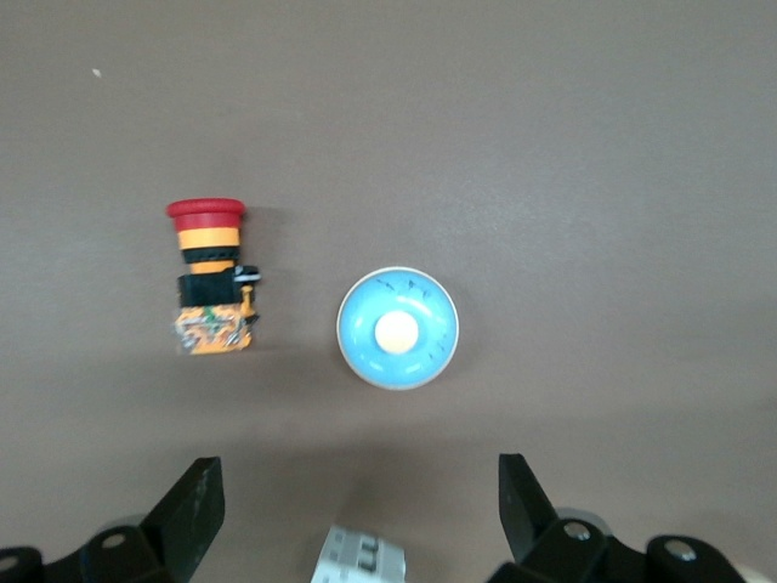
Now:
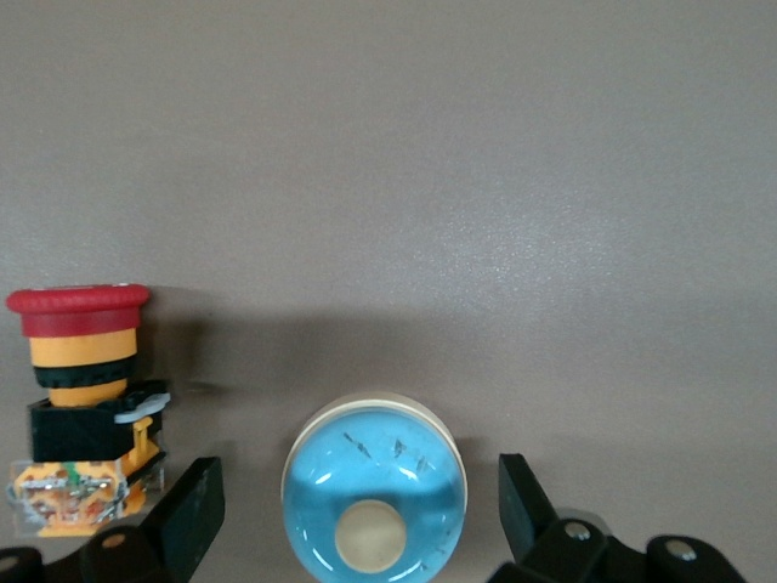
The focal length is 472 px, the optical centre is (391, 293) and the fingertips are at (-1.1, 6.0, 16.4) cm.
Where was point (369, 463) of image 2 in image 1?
[394, 293]
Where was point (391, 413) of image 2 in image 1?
[407, 270]
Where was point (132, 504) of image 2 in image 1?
[245, 338]
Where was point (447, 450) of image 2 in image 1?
[443, 291]
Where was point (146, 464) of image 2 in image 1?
[250, 316]
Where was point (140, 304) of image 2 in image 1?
[240, 213]
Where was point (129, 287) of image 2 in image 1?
[233, 200]
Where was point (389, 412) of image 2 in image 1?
[406, 270]
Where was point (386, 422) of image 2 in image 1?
[405, 274]
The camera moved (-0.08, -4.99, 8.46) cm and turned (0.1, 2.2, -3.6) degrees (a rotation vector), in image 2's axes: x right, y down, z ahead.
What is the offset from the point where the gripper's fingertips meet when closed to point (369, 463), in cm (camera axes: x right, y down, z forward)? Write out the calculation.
Match in image 1: (394, 293)
Lens distortion: small
Without the rotation = (394, 293) rotated by (-0.1, -2.2, 3.6) degrees = (376, 293)
Shift in y = 293 − 463 = -170 px
Pixels from centre = 293 − 293 = 0 px
Depth = (focal length × move down − pixels from centre × move ahead) ÷ shift = (472 × (-4.99) − 0 × 8.46) ÷ (-170) = (-2355.28 − 0) ÷ (-170) = -2355.28 ÷ (-170) = 13.9 cm
Right of the camera = (x − centre x) × depth ÷ focal length = (369 − 391) × 13.9 ÷ 472 = -0.6 cm
Down from the camera = (y − centre y) × depth ÷ focal length = (463 − 293) × 13.9 ÷ 472 = 5.0 cm
From the fingertips = (right, down, depth) − fingertips = (-0.6, 5.0, 13.9) − (-1.1, 6.0, 16.4) = (0.5, -1.0, -2.5) cm
Would the fingertips close on that exact spot? maybe
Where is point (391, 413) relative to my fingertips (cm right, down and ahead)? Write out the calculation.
Match in image 1: (407, 270)
Lens distortion: small
Without the rotation = (407, 270) rotated by (-0.1, -2.2, 3.6) degrees = (390, 271)
Shift in y = 271 − 413 = -142 px
Pixels from centre = 271 − 293 = -22 px
Depth = (focal length × move down − pixels from centre × move ahead) ÷ shift = (472 × (-4.99) − (-22) × 8.46) ÷ (-142) = (-2355.28 − (-186.12)) ÷ (-142) = -2169.16 ÷ (-142) = 15.3 cm
Right of the camera = (x − centre x) × depth ÷ focal length = (391 − 391) × 15.3 ÷ 472 = 0.0 cm
Down from the camera = (y − centre y) × depth ÷ focal length = (413 − 293) × 15.3 ÷ 472 = 3.9 cm
From the fingertips = (right, down, depth) − fingertips = (0.0, 3.9, 15.3) − (-1.1, 6.0, 16.4) = (1.1, -2.1, -1.1) cm
Would the fingertips close on that exact spot? no
